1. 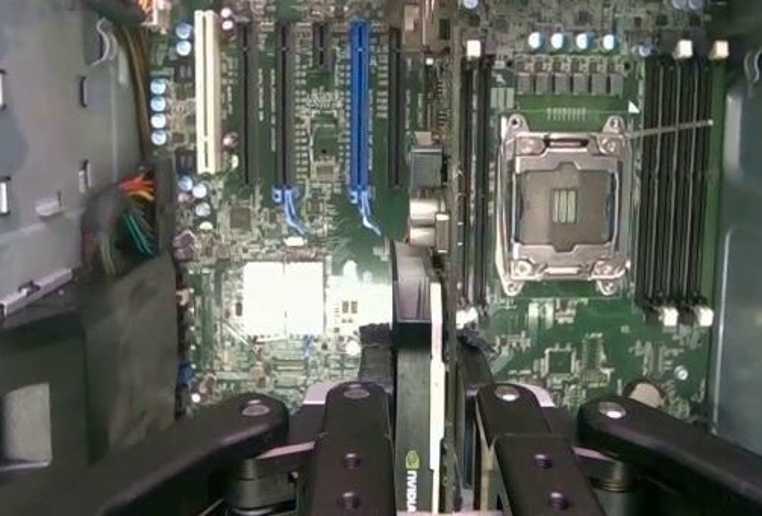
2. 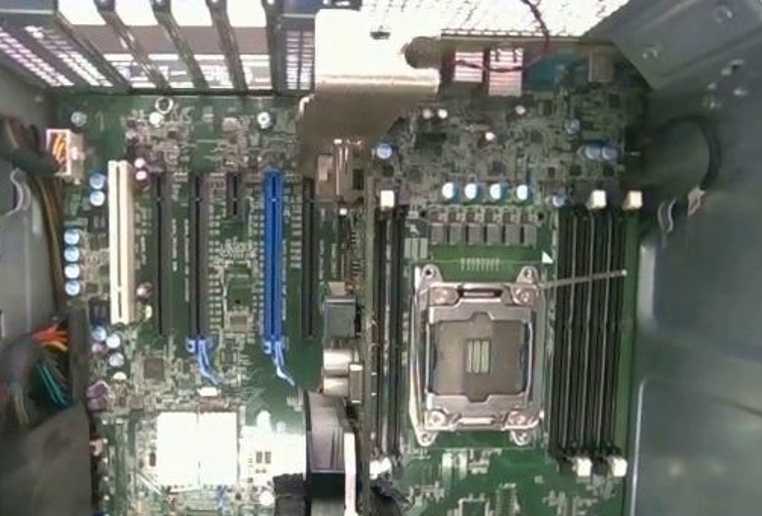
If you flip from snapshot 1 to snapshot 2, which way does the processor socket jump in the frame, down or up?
down
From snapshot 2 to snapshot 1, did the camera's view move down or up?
down
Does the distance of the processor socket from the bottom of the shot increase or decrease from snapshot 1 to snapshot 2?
decrease
